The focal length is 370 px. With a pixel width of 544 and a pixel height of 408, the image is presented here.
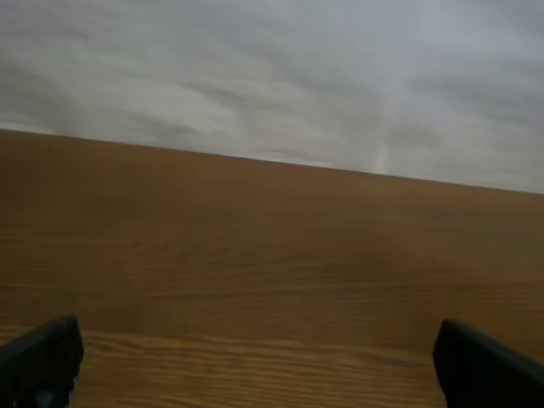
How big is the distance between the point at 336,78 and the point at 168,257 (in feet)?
1.279

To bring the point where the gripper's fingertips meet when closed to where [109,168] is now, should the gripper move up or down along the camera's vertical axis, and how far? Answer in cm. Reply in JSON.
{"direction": "up", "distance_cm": 8.8}

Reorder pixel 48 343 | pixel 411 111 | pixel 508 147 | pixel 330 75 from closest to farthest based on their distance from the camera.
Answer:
pixel 48 343, pixel 330 75, pixel 411 111, pixel 508 147

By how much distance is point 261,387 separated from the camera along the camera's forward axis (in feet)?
0.891

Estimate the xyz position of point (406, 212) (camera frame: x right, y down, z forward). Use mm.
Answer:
(201, 13, 562)

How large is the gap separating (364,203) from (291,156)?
15.6 centimetres

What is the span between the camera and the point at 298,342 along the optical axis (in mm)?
314

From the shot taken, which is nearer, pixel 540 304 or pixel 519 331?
pixel 519 331

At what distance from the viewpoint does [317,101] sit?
60.3 centimetres

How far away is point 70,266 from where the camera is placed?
0.344 m

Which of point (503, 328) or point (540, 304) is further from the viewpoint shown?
point (540, 304)

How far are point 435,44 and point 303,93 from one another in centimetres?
21.3

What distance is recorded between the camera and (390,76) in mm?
592

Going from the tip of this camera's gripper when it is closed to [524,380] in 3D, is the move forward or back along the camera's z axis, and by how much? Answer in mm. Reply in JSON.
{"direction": "back", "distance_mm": 29}

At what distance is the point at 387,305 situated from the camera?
1.230 feet

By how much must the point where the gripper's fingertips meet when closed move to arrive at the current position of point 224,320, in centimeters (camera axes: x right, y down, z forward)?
(-3.7, 6.6, 22.5)

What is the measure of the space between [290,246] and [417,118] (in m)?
0.353

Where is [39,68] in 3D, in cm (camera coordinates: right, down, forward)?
(-35.5, -20.7, 53.9)

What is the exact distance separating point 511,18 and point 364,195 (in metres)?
0.340

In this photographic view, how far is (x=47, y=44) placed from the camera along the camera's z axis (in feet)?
1.721

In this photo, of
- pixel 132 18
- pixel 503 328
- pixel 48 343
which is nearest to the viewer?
pixel 48 343

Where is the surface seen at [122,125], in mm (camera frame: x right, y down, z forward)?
(-247, -130, 595)

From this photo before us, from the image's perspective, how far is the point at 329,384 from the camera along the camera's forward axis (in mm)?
284

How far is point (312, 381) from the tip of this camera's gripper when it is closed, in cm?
21.7

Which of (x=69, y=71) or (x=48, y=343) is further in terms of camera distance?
(x=69, y=71)

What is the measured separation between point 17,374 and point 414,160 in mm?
677

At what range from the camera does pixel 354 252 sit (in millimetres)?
447
